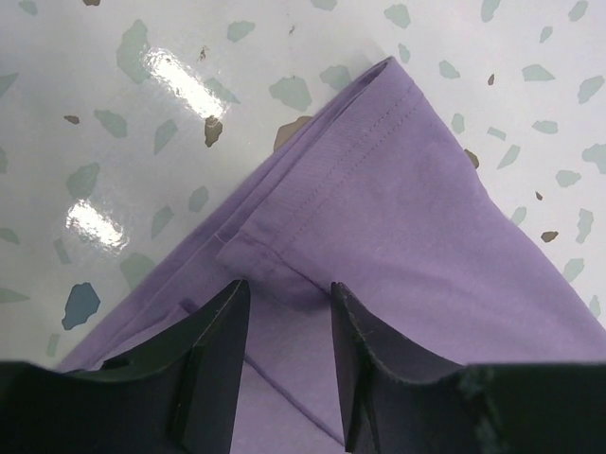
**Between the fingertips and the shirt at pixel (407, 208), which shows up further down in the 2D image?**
the fingertips

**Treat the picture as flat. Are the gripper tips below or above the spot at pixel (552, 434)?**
above

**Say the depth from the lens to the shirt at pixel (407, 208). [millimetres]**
approx. 173 millimeters

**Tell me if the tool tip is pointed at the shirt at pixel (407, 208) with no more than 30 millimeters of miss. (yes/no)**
no

